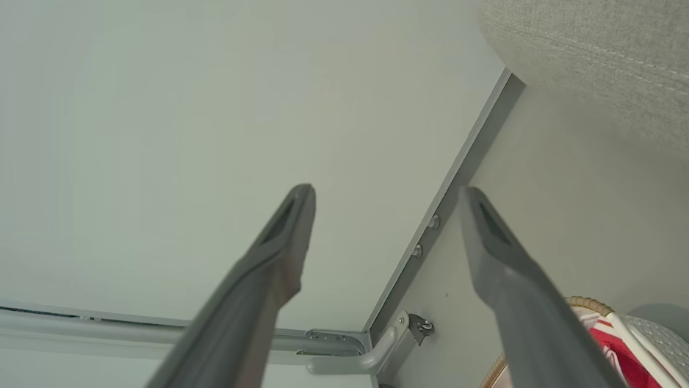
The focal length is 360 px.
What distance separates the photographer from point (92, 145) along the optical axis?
0.650 m

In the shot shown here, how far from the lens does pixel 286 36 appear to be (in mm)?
590

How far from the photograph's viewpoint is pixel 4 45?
1.779 ft

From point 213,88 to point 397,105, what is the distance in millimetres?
332

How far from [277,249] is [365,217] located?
2.438ft

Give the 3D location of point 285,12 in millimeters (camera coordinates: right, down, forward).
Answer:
(-95, -293, 569)

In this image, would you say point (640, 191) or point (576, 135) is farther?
point (576, 135)

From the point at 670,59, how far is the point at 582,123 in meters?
0.471

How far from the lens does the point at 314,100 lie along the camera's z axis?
65.8cm

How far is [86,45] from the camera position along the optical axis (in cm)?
55.9

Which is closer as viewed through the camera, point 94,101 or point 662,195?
point 662,195

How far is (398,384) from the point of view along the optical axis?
0.968 meters

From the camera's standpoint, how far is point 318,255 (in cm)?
87.1

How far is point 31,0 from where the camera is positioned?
0.515m

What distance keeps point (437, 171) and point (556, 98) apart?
484 millimetres

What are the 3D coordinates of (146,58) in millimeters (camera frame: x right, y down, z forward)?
(-315, -216, 581)

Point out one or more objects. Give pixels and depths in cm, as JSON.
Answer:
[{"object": "seat", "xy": [675, 35], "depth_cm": 14.9}]
